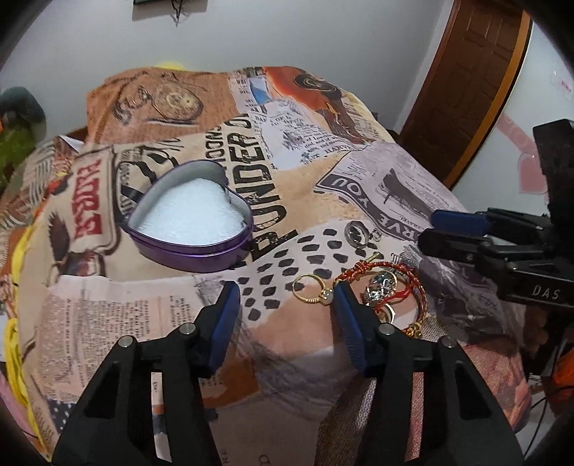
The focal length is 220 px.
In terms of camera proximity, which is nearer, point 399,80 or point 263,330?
point 263,330

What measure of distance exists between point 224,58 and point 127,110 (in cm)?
100.3

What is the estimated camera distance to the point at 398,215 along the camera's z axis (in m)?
0.203

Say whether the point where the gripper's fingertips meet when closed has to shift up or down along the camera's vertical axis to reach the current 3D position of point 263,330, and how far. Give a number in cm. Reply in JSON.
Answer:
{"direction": "down", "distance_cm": 2.3}

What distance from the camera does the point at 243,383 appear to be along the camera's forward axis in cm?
10.0

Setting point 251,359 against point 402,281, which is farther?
point 402,281

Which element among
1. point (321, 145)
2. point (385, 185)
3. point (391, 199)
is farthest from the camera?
point (321, 145)

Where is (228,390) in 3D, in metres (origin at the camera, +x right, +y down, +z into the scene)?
(-0.035, 0.093, 0.101)

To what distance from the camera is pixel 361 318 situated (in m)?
0.085

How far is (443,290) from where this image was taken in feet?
0.453

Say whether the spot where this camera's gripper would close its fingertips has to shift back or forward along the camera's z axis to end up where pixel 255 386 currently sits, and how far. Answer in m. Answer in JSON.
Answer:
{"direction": "back", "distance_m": 0.036}

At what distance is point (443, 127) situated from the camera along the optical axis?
141.0 cm

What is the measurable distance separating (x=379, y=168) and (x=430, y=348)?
0.787ft

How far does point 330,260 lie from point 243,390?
10.0cm

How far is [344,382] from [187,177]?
205 millimetres

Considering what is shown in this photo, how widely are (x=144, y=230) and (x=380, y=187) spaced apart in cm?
24.4

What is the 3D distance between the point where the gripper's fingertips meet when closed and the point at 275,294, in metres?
0.010

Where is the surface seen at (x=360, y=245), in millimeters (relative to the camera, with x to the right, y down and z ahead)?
(56, 11, 162)

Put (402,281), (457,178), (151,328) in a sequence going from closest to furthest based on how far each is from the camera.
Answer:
1. (151,328)
2. (402,281)
3. (457,178)

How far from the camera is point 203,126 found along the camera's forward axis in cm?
41.3

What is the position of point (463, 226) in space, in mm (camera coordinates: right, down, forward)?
(148, -4, 142)

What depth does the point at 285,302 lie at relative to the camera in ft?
0.417

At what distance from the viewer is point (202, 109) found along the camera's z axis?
0.434 meters

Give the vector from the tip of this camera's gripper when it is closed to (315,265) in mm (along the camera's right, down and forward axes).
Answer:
(18, -12, 11)

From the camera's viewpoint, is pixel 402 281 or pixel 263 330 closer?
pixel 263 330

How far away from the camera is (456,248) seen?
4.23 inches

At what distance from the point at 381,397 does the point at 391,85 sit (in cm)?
216.1
